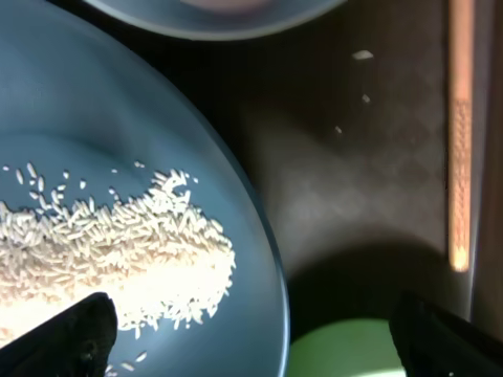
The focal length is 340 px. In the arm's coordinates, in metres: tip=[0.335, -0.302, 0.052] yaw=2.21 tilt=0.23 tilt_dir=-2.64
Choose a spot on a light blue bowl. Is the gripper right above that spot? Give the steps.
Light blue bowl: at (167, 17)
Where the gripper would land: (243, 250)
Offset right in the picture ~ -0.028 m
Offset up in the picture ~ 0.087 m
Picture right, in the arm's axes = (cos(yaw), sin(yaw)) = (cos(2.21), sin(2.21)) = (-0.597, 0.803)
Picture up, in the arm's axes = (-sin(yaw), cos(yaw)) = (-0.803, -0.597)
Move = offset right * picture right + offset up * picture up = -0.028 * (-0.597, 0.803) + 0.087 * (-0.803, -0.597) = (-0.053, -0.074) m
New position = tip + move = (0.335, -0.302) + (-0.053, -0.074) = (0.282, -0.376) m
Distance to move = sqrt((-0.053)**2 + (-0.074)**2) = 0.091 m
Lined up (within 0.02 m)? 0.091 >= 0.02, so no
